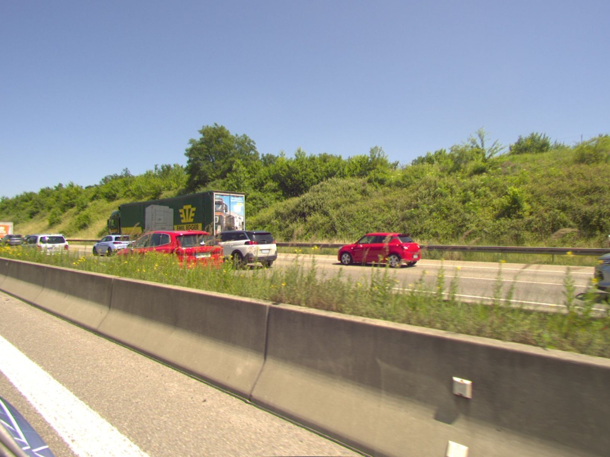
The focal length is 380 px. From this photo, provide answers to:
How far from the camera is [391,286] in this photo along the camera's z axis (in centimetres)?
1125

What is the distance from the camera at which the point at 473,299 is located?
8891mm

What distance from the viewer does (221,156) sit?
5801cm

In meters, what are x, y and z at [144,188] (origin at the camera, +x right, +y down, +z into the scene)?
(-31.65, -7.62, 75.38)

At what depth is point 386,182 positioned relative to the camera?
34507 millimetres

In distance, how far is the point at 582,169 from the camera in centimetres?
2400

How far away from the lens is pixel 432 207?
27.3 meters

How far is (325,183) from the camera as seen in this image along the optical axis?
1524 inches

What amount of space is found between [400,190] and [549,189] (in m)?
12.0

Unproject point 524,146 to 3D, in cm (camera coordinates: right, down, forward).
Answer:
(2006, -725, 3440)

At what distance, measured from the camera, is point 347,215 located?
30.8m

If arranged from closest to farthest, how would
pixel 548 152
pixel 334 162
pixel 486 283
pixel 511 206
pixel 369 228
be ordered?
pixel 486 283
pixel 511 206
pixel 369 228
pixel 548 152
pixel 334 162

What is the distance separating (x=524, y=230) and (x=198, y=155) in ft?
155

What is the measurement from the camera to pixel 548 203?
73.0 ft

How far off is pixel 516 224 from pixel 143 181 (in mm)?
70052

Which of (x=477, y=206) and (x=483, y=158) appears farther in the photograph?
(x=483, y=158)

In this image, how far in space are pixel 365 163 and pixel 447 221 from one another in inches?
615

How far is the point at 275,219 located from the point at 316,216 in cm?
482

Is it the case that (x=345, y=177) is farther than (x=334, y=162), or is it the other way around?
(x=334, y=162)

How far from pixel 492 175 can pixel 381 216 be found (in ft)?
28.1

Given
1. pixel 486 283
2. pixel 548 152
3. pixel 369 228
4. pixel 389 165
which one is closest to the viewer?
pixel 486 283

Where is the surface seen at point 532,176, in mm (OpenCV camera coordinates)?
(16409, -3650, 27143)

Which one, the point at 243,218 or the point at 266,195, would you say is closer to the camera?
the point at 243,218
